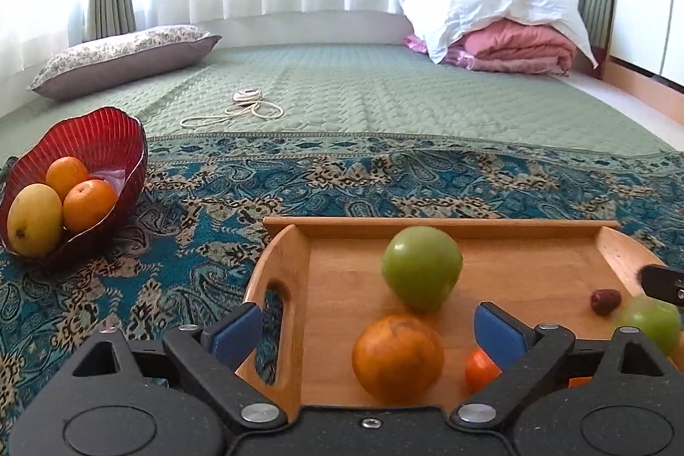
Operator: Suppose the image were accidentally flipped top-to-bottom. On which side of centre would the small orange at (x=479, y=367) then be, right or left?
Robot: right
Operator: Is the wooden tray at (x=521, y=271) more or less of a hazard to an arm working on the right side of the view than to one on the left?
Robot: more
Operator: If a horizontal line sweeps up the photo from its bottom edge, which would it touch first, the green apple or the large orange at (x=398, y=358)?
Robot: the large orange
